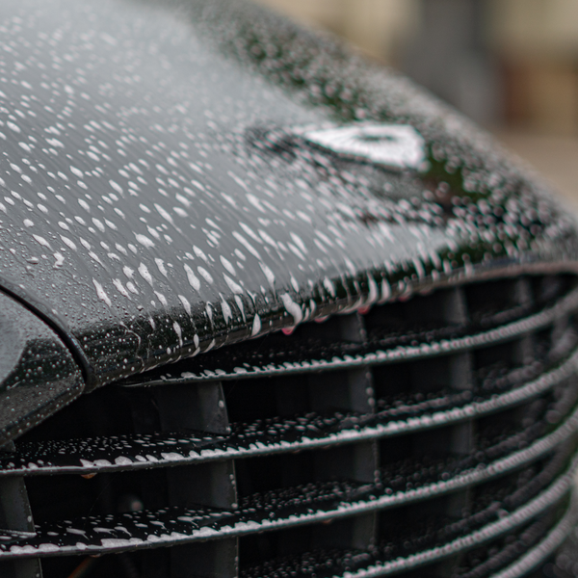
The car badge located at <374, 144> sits 64cm from the camera.
